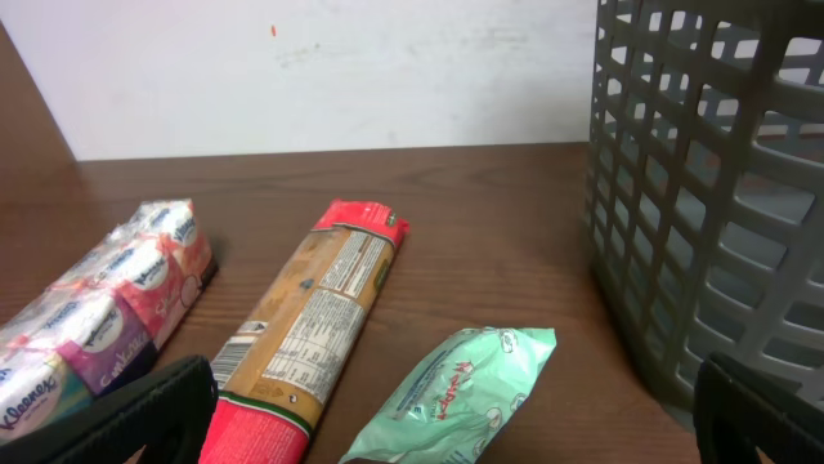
Input: Once the picture is given a quarter turn to the left, is the mint-green pouch positioned lower or higher than the red-ended pasta packet seen at column 316, row 328?
A. lower
B. higher
Output: B
Input: For a viewer looking at a mirror reflection of this photo, which item sits on the right-hand side, the mint-green pouch or the red-ended pasta packet seen at column 316, row 328?
A. the mint-green pouch
B. the red-ended pasta packet
Output: B
Input: Reading the picture as a north-up map, is the tissue pack further north than the mint-green pouch?
A. yes
B. no
Output: A
Input: On a round trip from its current spot to the tissue pack and back, does the gripper's return leg head left in the camera view?
A. yes
B. no
Output: B
